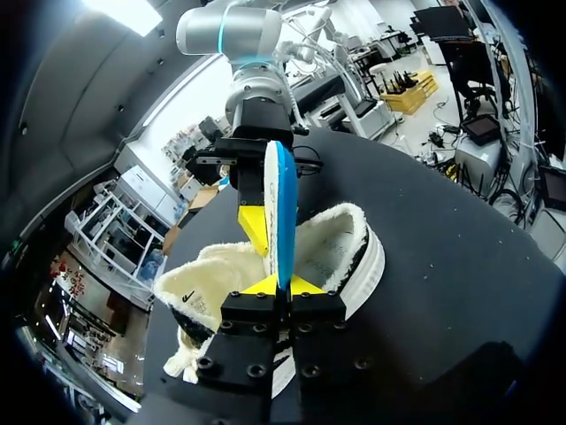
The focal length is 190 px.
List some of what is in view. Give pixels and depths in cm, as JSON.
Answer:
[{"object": "blue-and-white insole", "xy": [280, 203], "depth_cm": 9.0}]

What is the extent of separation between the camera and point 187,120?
12.782 feet

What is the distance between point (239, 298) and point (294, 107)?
263 mm

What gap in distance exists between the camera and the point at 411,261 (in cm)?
12.8

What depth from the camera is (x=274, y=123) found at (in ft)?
0.605

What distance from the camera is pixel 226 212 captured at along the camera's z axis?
1.517 ft

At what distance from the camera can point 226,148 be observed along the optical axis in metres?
0.166

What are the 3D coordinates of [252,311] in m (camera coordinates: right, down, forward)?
(-0.014, 0.045, 0.072)

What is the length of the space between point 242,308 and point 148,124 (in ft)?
17.919

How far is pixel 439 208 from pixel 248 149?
0.197 metres

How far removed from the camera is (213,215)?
1.721 feet

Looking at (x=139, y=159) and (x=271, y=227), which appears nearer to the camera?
(x=271, y=227)

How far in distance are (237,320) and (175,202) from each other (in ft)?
16.208

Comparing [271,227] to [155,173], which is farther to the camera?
[155,173]

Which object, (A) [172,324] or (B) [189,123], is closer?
(A) [172,324]

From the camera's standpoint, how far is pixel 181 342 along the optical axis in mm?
98

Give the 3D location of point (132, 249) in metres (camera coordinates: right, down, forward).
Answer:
(-2.608, 0.714, 2.348)

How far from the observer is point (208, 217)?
1.795 ft
